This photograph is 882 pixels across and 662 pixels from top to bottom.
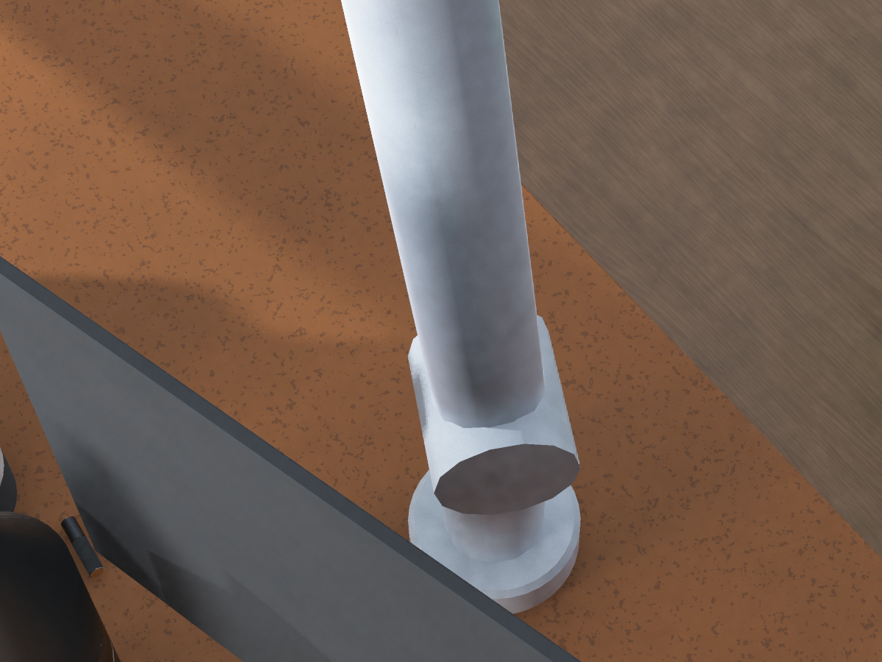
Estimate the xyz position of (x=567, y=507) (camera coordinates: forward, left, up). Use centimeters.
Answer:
(125.4, -8.2, -11.4)

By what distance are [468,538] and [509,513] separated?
1.84 inches

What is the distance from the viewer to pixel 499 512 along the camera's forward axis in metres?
1.14

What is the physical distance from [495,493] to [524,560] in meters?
0.13

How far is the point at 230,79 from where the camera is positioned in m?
1.49

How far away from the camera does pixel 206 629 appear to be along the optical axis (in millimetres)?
1105

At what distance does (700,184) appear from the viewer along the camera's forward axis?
233.7 cm

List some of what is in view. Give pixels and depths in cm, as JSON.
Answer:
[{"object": "battery", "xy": [82, 546], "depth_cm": 127.6}]

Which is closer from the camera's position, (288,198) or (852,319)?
(288,198)

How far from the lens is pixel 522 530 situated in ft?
3.96

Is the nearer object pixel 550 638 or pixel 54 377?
pixel 54 377

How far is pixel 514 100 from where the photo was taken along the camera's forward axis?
2.41 metres

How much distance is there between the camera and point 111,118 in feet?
4.82

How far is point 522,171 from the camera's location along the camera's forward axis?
235.5 centimetres

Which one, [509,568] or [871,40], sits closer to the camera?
[509,568]

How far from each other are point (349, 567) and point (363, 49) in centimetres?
22.1

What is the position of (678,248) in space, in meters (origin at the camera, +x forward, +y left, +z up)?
(2.291, -0.279, 0.097)

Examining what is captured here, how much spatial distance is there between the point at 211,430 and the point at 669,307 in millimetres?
1468
